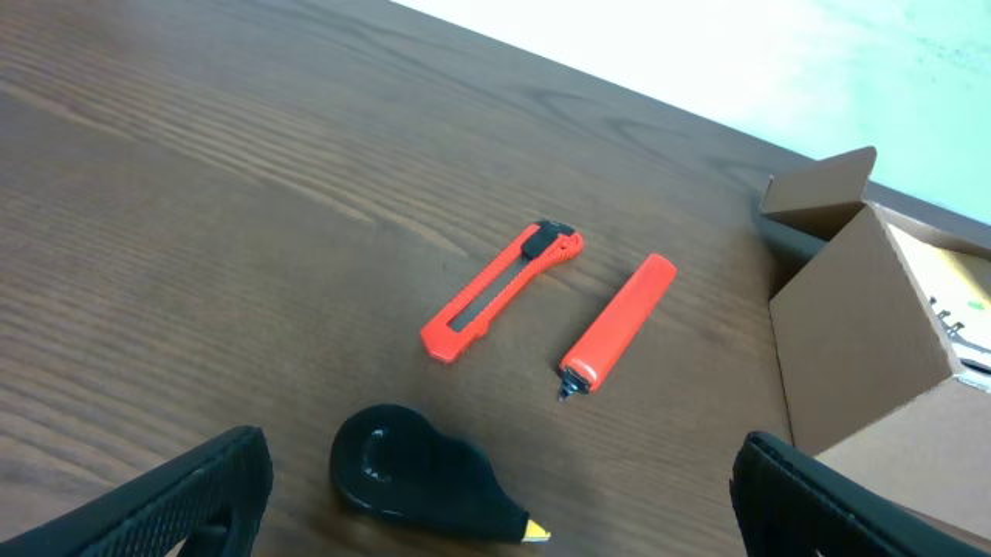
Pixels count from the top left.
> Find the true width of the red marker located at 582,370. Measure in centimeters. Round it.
2 cm.
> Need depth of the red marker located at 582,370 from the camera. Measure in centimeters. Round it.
25 cm.
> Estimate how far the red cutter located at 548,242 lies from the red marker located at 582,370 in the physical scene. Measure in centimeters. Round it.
10 cm.
